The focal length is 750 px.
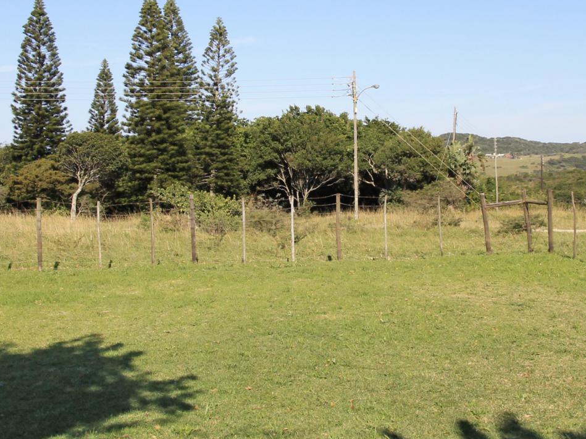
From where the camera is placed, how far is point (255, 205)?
108ft

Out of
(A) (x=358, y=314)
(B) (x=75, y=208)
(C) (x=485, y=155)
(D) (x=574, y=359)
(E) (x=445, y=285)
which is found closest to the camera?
(D) (x=574, y=359)

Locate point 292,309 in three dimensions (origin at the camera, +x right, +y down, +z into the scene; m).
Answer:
(0.00, 1.26, 10.78)

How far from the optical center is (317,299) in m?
11.6

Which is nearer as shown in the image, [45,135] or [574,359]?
[574,359]

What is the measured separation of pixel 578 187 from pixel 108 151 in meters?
38.4

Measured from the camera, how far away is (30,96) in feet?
131

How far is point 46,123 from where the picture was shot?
39.7 metres

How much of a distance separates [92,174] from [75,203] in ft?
5.86

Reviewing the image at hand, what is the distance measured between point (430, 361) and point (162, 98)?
110ft

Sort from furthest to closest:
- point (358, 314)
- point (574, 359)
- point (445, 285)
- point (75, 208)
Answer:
point (75, 208), point (445, 285), point (358, 314), point (574, 359)

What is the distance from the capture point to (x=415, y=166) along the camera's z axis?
39065 millimetres

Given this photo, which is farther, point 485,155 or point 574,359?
point 485,155

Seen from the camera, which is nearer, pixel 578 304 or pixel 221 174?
pixel 578 304

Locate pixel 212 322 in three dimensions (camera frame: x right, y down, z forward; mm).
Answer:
(-1047, 1328, 10010)

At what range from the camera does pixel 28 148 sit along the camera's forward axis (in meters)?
39.6

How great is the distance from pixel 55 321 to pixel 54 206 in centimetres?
2959

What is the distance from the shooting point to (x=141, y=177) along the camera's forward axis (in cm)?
3945

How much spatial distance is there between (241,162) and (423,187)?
9.74 metres

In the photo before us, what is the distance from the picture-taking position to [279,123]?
3981cm

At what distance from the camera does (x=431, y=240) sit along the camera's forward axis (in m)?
20.7

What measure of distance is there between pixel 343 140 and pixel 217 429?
34.1m

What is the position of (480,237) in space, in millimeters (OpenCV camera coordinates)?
(5593, 516, 22147)
